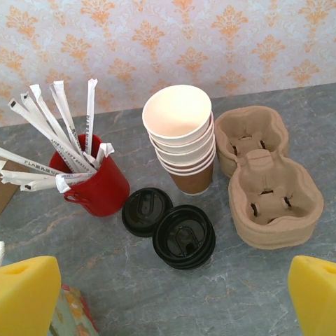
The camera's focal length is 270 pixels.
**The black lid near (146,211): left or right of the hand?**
Left.

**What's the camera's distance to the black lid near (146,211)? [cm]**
46.0 cm.

